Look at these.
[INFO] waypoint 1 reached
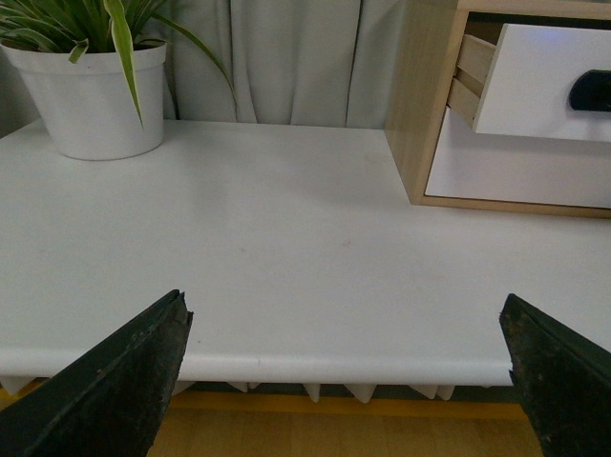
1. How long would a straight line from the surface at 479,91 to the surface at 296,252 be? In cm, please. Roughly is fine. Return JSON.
{"value_cm": 21}
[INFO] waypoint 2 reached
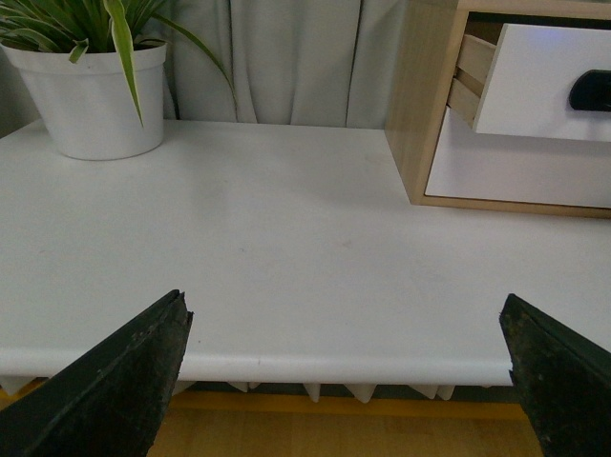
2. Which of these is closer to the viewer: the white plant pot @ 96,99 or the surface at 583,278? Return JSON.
{"value": "surface at 583,278"}
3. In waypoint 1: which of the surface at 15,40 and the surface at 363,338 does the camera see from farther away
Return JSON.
{"value": "surface at 15,40"}
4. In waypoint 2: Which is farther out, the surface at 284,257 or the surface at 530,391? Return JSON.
{"value": "surface at 284,257"}
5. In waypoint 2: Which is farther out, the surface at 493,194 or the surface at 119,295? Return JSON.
{"value": "surface at 493,194"}
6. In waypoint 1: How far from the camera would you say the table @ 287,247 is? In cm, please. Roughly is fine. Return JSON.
{"value_cm": 37}
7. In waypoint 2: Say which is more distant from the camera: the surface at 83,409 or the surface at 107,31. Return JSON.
{"value": "surface at 107,31"}
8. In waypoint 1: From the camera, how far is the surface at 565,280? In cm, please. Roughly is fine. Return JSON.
{"value_cm": 35}
